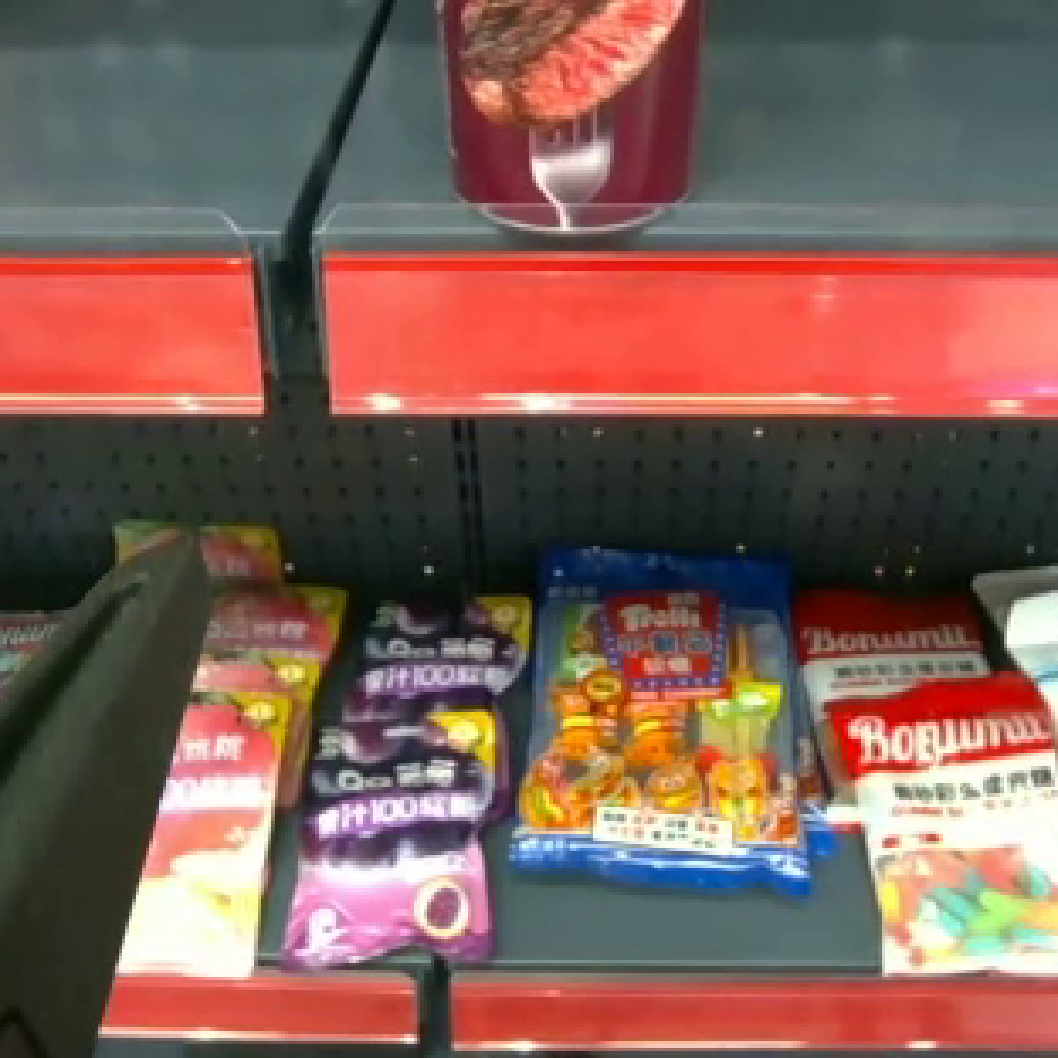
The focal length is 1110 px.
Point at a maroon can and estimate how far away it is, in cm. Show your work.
Location: (574, 69)
Opposite edges: (452, 116), (693, 116)
Size in the image = 693 - 452 = 241 px
Real size ~ 6.0 cm
Depth = focal length * real size / size in the image = 1110 * 6.0 / 241 = 27.6 cm
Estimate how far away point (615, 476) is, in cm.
74.4
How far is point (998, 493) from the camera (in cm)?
75.2
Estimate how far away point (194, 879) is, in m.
0.612
